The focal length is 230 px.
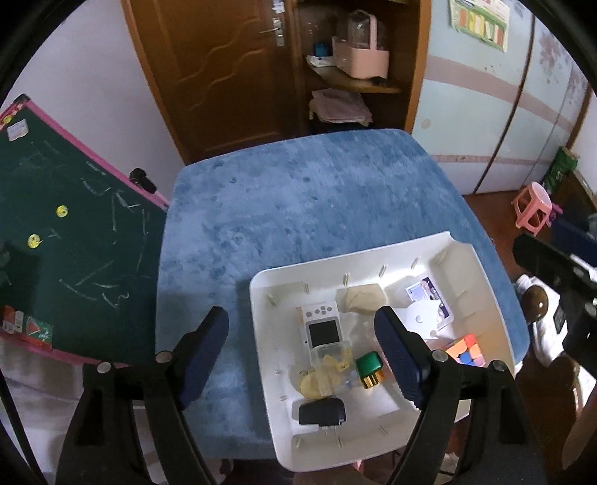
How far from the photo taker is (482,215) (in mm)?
1202

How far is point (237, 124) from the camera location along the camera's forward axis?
1302 millimetres

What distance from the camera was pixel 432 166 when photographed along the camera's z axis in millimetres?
478

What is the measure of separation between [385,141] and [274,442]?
656 millimetres

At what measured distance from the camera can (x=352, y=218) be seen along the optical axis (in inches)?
16.31

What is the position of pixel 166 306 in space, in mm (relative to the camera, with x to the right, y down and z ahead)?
(-235, 100, 350)

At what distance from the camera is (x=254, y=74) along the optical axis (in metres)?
1.026

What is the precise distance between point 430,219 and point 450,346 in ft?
0.838

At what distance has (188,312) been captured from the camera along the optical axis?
13.49 inches

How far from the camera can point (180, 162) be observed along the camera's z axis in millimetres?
1361

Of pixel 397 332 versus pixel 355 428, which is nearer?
pixel 397 332

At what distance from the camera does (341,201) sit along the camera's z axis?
43.6 cm

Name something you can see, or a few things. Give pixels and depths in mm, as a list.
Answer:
- black charger (323, 410): 237 mm
- blue plush table (299, 194): 454 mm
- colour cube (466, 349): 225 mm
- white bin (481, 295): 248 mm
- card box (429, 299): 289 mm
- white handheld game (322, 325): 296 mm

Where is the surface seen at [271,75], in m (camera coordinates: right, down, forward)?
(-0.162, -1.017, 1.055)

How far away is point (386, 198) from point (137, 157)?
1.134 metres

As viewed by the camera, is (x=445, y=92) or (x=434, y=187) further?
(x=445, y=92)

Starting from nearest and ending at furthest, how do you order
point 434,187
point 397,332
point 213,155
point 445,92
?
1. point 397,332
2. point 434,187
3. point 445,92
4. point 213,155

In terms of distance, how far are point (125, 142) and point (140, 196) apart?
20.87 inches
